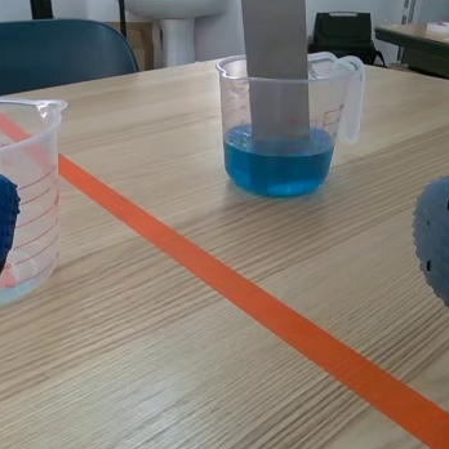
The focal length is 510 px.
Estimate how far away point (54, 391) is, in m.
0.204
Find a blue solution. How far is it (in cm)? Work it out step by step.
Pixel: (285, 168)
Opposite edges: (226, 159), (329, 164)
Size in the image = √((329 - 226)² + (164 - 159)²) = 103 px
Actual size ≈ 7.2 cm
Depth = focal length × actual size / size in the image = 510 × 7.2 / 103 = 35.7 cm
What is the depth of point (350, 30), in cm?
245.9
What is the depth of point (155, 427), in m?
0.188
